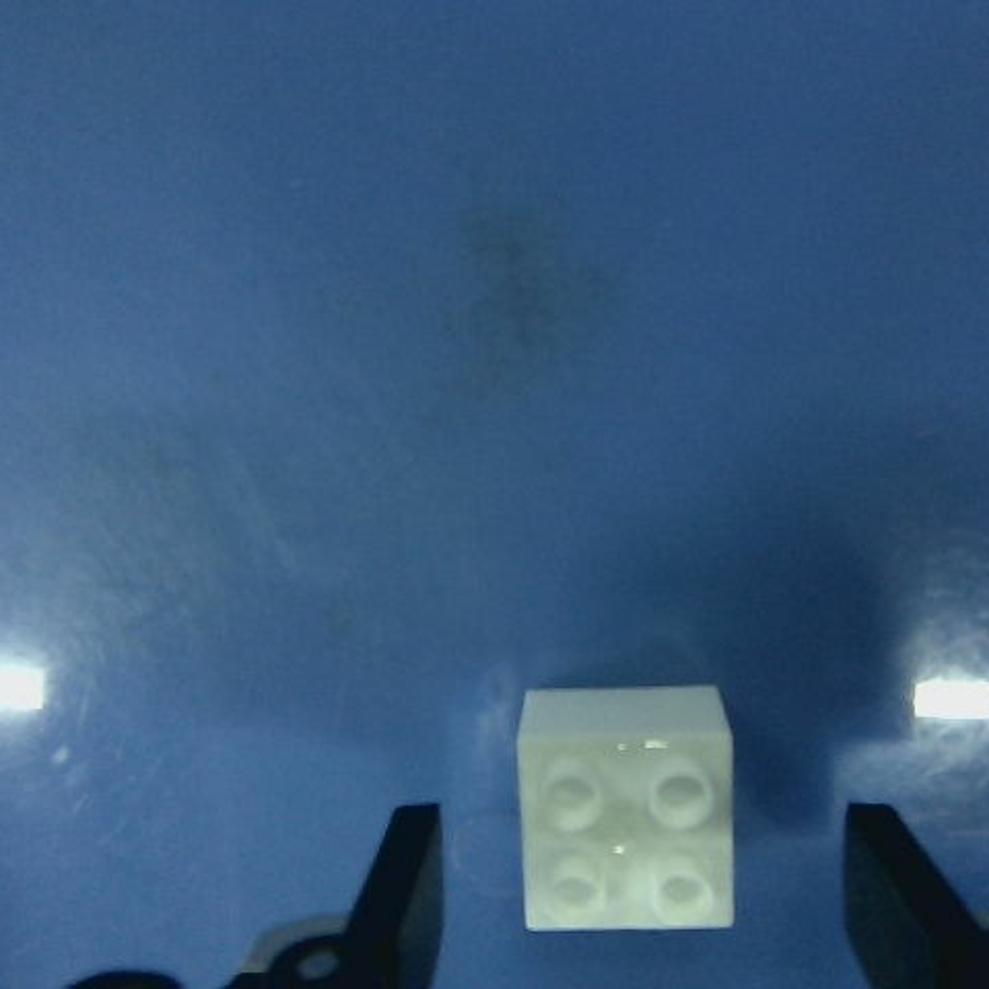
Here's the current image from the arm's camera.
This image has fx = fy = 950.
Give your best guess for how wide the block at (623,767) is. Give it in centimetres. 3.3 centimetres
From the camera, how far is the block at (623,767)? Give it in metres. 0.150 metres
